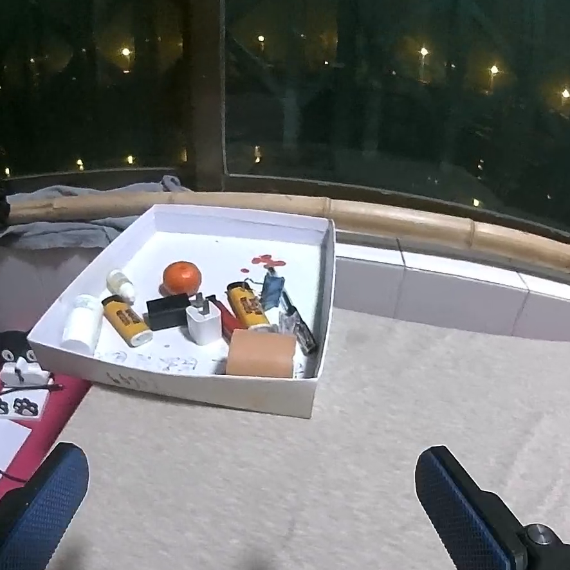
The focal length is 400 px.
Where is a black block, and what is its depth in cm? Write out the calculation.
Position in the image: (165, 310)
Endpoints: (146, 316), (186, 309)
Span in pixels = √((186 - 146)² + (316 - 309)²) = 41 px
Actual span ≈ 3.8 cm
Depth = focal length × actual span / span in pixels = 400 × 3.8 / 41 = 37.1 cm
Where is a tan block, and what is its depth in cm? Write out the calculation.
Position in the image: (259, 355)
Endpoints: (229, 351), (293, 357)
Span in pixels = √((293 - 229)² + (357 - 351)²) = 64 px
Actual span ≈ 4.5 cm
Depth = focal length × actual span / span in pixels = 400 × 4.5 / 64 = 28.1 cm
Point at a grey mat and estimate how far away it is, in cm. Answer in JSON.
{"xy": [320, 500], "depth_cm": 24.3}
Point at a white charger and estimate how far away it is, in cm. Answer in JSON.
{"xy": [205, 320], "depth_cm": 34.4}
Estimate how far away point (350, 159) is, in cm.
52.6
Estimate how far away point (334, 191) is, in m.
0.549
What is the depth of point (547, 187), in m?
0.461
